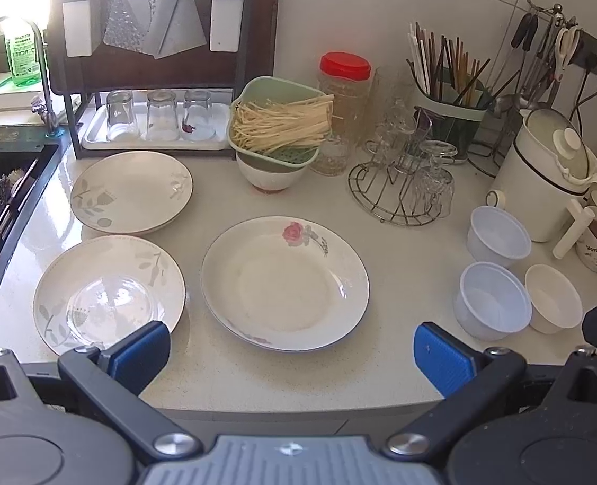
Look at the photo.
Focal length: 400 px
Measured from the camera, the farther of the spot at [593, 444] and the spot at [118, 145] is the spot at [118, 145].
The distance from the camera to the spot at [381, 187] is 67.3cm.
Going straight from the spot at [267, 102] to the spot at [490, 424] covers 57.4cm.
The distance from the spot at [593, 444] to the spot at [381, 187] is 64.4cm.
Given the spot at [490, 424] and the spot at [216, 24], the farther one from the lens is the spot at [216, 24].
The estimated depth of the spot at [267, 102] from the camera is 57.4cm.
